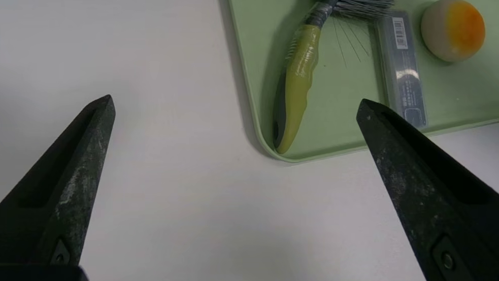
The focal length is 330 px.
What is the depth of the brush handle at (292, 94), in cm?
29.3
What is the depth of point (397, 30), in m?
0.33
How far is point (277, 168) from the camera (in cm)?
30.0
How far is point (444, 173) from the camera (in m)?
0.09
